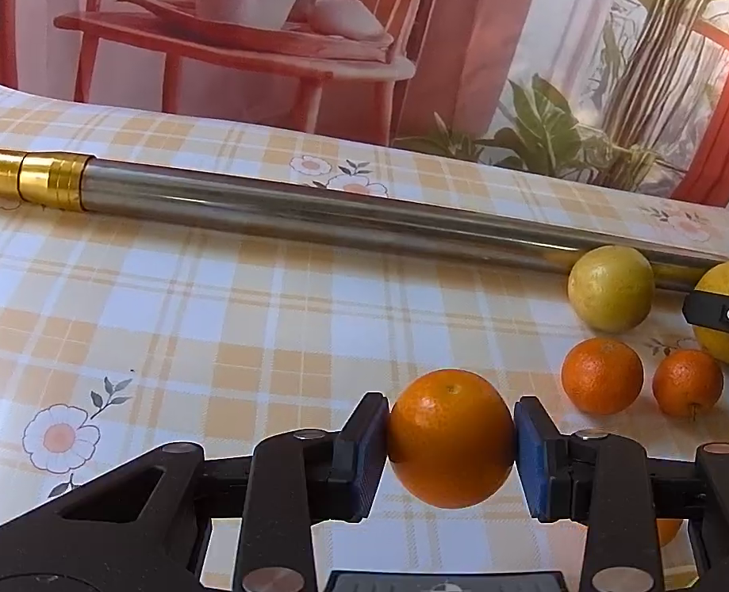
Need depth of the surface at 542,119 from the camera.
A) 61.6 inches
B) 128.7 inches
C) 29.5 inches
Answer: C
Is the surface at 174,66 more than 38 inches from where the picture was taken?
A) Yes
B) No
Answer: B
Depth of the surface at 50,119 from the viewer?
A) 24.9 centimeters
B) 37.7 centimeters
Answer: B
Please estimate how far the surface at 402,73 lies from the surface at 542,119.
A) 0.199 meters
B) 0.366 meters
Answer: A
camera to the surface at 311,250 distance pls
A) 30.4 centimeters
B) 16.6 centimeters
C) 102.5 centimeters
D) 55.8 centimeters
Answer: A
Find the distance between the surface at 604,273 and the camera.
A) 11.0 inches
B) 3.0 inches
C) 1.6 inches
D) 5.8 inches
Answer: A
